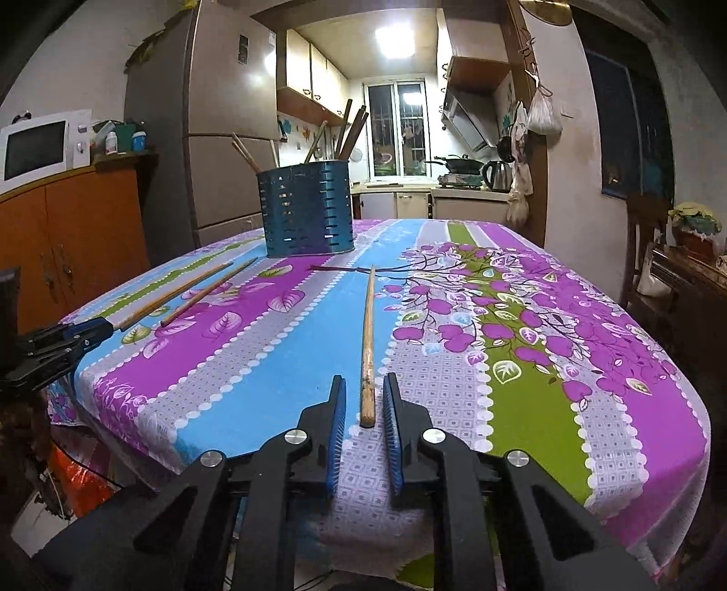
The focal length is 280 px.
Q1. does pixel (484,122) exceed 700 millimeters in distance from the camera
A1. Yes.

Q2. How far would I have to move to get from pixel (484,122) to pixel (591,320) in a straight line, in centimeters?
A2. I get 218.0 centimeters.

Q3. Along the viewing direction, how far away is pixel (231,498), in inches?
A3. It's 2.3 inches away.

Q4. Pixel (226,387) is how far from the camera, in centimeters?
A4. I'd say 14.0 centimeters.

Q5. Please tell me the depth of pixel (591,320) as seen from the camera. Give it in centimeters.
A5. Maybe 17.1 centimeters.

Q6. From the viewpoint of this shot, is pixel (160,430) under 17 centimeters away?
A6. Yes.

